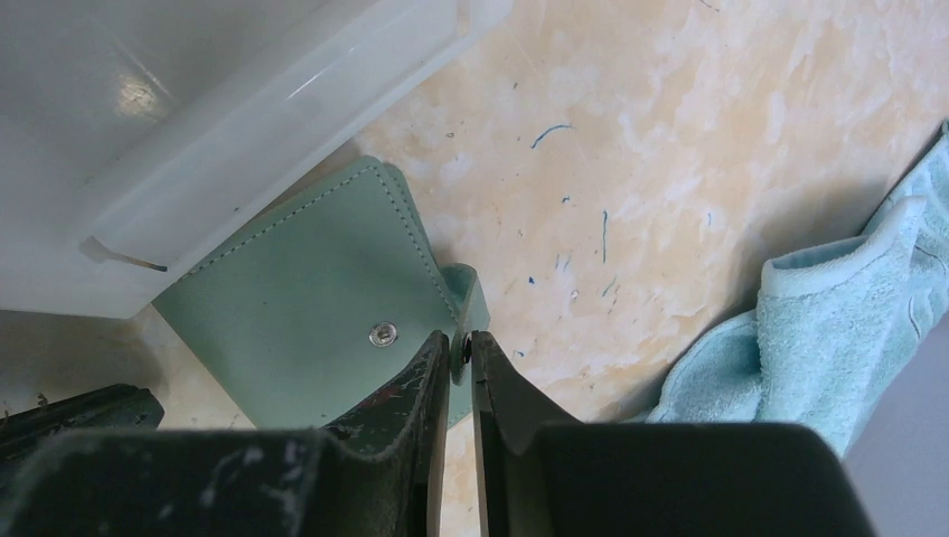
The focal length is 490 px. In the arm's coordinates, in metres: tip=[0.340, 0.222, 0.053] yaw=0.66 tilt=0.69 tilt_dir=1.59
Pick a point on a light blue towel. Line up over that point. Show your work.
Light blue towel: at (799, 363)
Spot straight below the gripper: (453, 329)
Error right in the image ≈ 0.201 m
Error up in the image ≈ -0.060 m
Image right, in the arm's axes = (cos(yaw), sin(yaw)) = (cos(0.66), sin(0.66)) = (0.790, 0.613)
Image up, in the arm's axes = (-sin(yaw), cos(yaw)) = (-0.613, 0.790)
Move = error right × image right + error up × image up = 0.201 × (0.790, 0.613) + (-0.060) × (-0.613, 0.790) = (0.196, 0.076) m
Goal = tip + move = (0.340, 0.222) + (0.196, 0.076) = (0.536, 0.298) m
Distance to move = √(0.196² + 0.076²) = 0.210 m
Lined up already (within 0.02 m)? 0.210 ≥ 0.02, so no
